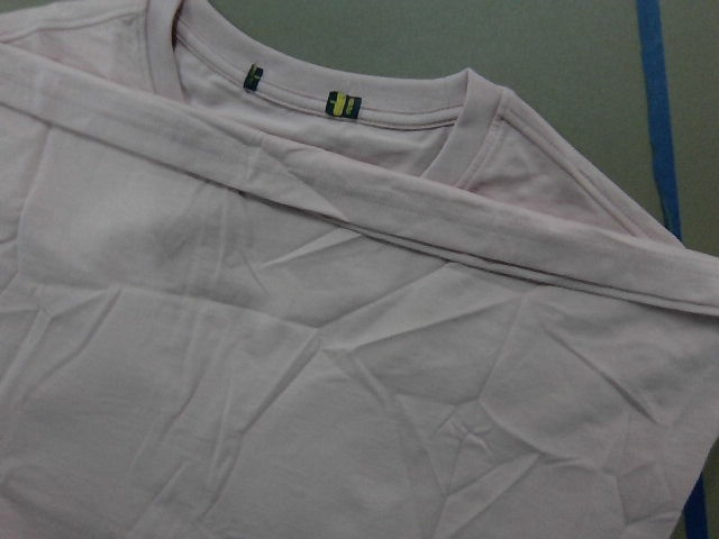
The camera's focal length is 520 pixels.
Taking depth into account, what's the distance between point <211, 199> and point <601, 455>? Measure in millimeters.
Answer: 240 mm
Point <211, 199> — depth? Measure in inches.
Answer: 11.0 in
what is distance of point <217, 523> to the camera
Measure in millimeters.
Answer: 294 mm
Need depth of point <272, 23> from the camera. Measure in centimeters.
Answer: 27.0 cm
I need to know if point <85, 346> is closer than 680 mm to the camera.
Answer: yes
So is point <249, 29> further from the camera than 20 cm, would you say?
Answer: yes
